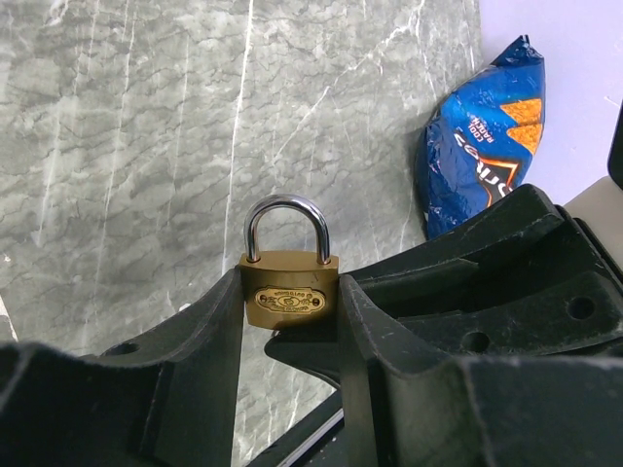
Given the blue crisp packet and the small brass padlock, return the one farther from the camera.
blue crisp packet
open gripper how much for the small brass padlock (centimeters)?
3.4
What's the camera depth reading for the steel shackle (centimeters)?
13.3
